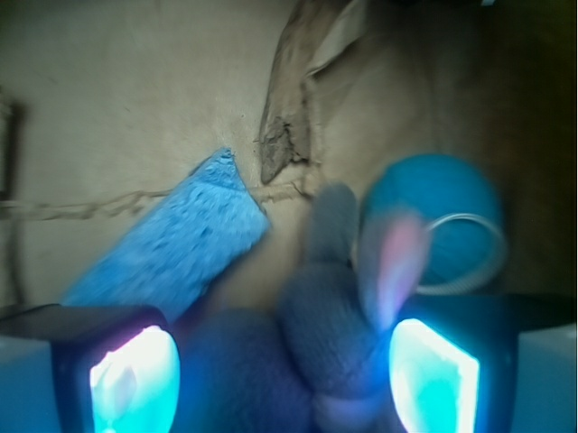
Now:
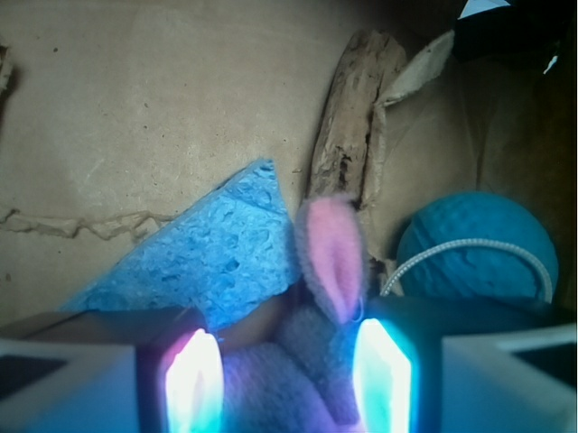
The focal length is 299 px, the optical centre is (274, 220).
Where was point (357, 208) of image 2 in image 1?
[307, 165]
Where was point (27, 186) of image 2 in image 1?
[53, 185]
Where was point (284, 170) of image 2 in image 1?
[246, 141]
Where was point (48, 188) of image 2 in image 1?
[67, 184]
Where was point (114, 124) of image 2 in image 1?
[105, 128]
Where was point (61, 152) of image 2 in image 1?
[72, 157]
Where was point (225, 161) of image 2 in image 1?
[194, 143]
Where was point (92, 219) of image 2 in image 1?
[101, 202]
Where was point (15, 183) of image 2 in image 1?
[45, 184]
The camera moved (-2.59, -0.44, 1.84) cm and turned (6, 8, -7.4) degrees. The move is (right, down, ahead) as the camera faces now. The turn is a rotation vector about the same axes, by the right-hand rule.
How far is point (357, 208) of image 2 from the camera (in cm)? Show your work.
In image 1: (307, 165)
Lens distortion: small
Without the rotation = (307, 165) rotated by (-6, -8, 7.4) degrees = (270, 199)
Parallax in x = 270 - 357 = -87 px
Pixels from centre = 270 - 274 = -4 px
Depth = (focal length * move right - pixels from centre * move ahead) / parallax = (299 * (-2.59) - (-4) * 1.84) / (-87) = (-774.41 - (-7.36)) / (-87) = -767.05 / (-87) = 8.8 cm
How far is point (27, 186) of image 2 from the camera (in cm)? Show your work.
In image 1: (53, 185)
Lens distortion: too large to triangulate
Estimated depth: about 6.7 cm
